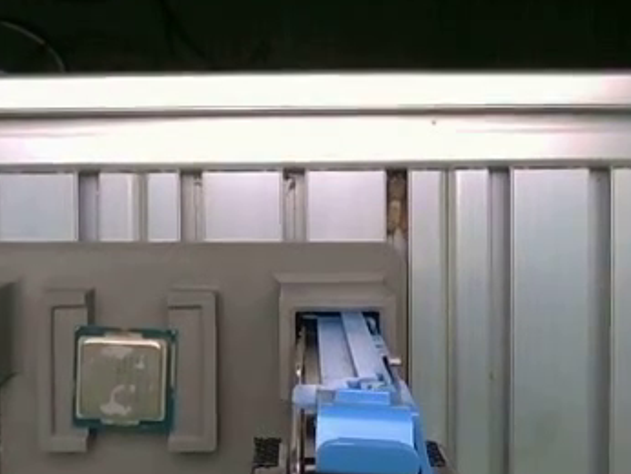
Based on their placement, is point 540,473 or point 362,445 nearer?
point 362,445

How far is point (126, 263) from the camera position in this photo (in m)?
0.272

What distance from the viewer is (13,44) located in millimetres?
1096

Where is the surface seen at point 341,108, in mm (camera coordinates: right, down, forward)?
(10, -50, 280)

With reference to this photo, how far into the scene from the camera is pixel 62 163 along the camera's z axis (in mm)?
279

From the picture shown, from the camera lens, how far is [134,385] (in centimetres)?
26.6

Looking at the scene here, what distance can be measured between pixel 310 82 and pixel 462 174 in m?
0.069

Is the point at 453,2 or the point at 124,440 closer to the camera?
the point at 124,440

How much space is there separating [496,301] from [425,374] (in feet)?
0.132

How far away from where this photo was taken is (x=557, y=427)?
293mm

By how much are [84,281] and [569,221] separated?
18.9cm

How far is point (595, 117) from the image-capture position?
0.926 feet

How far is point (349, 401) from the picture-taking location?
0.471 ft

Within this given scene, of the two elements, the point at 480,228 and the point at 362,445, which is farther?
the point at 480,228

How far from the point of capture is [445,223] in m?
0.285

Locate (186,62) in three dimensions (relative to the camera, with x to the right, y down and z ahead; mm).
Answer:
(-200, -271, 1105)

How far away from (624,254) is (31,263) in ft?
0.756
